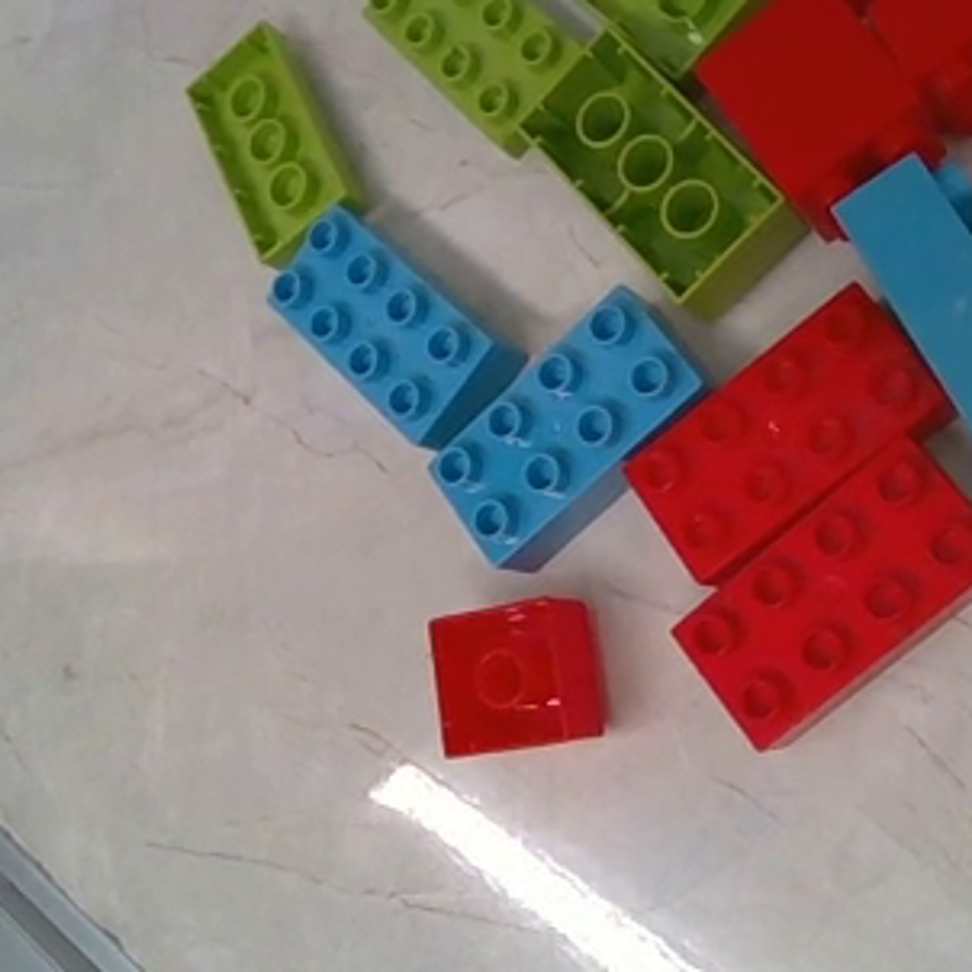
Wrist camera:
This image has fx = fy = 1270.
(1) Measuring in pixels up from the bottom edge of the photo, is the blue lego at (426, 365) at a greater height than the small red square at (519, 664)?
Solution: Yes
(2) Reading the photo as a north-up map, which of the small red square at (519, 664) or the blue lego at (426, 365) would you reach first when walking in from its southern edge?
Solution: The small red square
